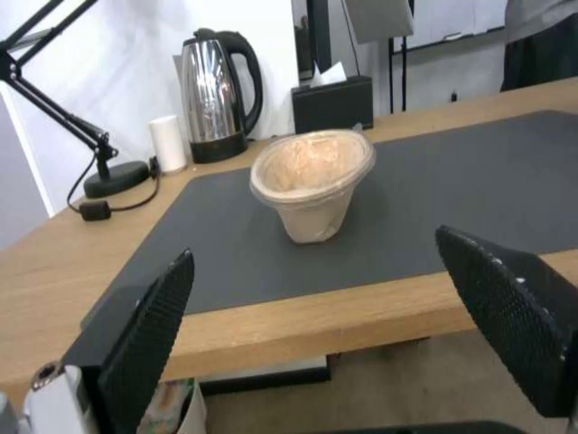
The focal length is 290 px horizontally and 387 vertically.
Is the surface at (138, 317) less than 40mm out from the lens? Answer in JSON.
Answer:
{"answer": false}
How far away from the viewer does the surface at (468, 66) sit, in mm? Answer in JSON.
Answer:
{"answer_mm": 2809}
Find the depth of the surface at (515, 290). I need it in mm. Answer in JSON.
Answer:
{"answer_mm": 81}
What's the camera depth reading for the surface at (188, 23), in mm? Answer in JSON.
Answer:
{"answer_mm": 799}
dist the surface at (188, 23) to the surface at (138, 317), in mm? Answer in JSON.
Answer:
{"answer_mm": 868}
Looking at this photo, what's the depth of the surface at (161, 317), in mm? Answer in JSON.
Answer:
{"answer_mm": 94}
Where along the depth axis is the surface at (274, 319), counting from the camera, in mm? Answer in JSON.
Answer:
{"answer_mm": 260}
If I'm looking through this camera, how far away is the surface at (366, 396), in mm? Answer in JSON.
Answer:
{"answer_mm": 1172}
